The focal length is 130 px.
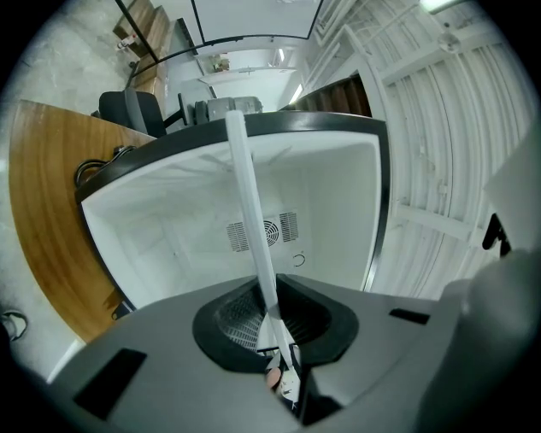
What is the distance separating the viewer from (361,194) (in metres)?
0.161

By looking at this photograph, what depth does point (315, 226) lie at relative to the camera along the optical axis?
0.358 metres

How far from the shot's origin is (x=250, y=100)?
1568 mm

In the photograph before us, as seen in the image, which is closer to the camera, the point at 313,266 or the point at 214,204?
the point at 214,204

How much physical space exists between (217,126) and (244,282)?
13.8cm

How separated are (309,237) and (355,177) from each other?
0.842ft

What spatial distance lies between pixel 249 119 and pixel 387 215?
0.211 meters

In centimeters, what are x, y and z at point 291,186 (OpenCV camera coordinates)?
(5.8, -8.1, 34.1)

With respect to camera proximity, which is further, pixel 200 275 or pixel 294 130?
pixel 200 275

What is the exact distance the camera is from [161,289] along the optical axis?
8.68 inches

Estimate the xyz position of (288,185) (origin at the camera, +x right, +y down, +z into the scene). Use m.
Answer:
(0.048, -0.083, 0.340)

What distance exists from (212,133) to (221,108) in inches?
89.74

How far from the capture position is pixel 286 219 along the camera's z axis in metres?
0.362

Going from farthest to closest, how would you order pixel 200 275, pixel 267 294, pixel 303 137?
pixel 200 275
pixel 303 137
pixel 267 294

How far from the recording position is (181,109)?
2.206 feet

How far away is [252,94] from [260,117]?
3.694 metres

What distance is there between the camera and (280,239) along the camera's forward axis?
14.79 inches

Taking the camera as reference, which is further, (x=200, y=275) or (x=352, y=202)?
(x=200, y=275)

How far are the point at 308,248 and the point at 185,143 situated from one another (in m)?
0.401

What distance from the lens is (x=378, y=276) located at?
1548mm

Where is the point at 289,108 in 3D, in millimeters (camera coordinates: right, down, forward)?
(361, -2081, 2014)

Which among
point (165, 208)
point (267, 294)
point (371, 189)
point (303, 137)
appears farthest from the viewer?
point (165, 208)

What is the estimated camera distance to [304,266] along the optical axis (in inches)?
16.37
